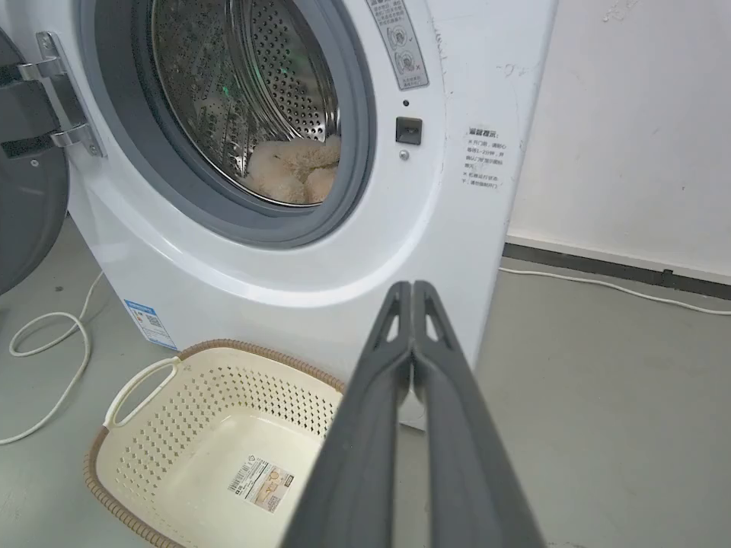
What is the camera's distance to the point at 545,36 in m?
0.23

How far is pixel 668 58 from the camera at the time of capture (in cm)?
58.0

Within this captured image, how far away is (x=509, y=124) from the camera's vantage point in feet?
0.87

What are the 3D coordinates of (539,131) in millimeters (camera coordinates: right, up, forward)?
(360, 298, 740)

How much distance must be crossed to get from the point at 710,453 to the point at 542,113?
26.61 inches

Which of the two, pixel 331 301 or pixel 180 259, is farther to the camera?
pixel 180 259

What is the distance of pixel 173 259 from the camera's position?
552 millimetres

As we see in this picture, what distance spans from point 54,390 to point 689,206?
1292 millimetres

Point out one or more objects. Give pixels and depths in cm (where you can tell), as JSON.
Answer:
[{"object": "grey floor", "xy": [641, 419], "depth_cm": 59.4}, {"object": "thin white cable", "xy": [641, 292]}, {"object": "pale wall", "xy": [717, 114], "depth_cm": 59.3}]

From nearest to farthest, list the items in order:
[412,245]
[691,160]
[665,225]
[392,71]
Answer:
[392,71], [412,245], [691,160], [665,225]

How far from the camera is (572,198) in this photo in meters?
0.79

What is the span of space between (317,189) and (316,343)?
0.770 feet

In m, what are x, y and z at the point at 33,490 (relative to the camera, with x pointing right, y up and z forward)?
(-0.500, -0.326, 0.581)

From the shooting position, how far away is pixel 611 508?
0.50m

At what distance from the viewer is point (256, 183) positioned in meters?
0.59

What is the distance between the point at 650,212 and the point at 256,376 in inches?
33.32

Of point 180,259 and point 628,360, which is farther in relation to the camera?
point 628,360

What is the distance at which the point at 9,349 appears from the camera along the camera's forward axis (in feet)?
2.64
